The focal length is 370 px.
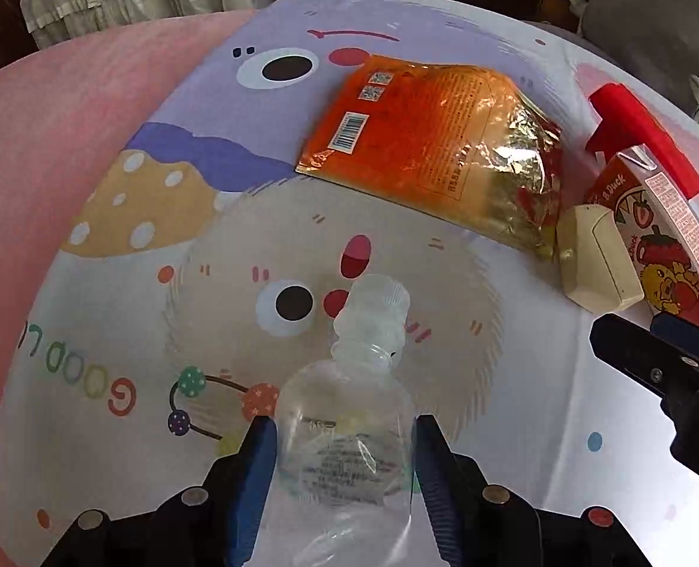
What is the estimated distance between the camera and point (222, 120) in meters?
0.241

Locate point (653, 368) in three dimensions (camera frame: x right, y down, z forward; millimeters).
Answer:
(99, 22, 86)

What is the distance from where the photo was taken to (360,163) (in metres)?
0.207

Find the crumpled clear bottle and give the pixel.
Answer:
(347, 454)

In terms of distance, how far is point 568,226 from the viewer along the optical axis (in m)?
0.174

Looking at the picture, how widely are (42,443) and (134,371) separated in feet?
0.295

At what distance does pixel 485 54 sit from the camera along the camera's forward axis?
280 mm

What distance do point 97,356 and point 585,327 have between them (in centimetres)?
27.7

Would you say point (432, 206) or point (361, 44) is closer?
point (432, 206)

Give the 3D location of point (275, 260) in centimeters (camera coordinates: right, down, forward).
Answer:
(-3.9, -1.3, 19.1)

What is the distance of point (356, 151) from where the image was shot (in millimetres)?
208

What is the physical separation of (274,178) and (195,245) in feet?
0.201

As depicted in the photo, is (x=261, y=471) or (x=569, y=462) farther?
(x=569, y=462)

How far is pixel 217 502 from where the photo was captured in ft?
0.223

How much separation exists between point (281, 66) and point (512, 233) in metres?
0.229

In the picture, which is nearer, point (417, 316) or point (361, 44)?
point (417, 316)

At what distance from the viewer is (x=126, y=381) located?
0.544 feet

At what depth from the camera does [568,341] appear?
170mm
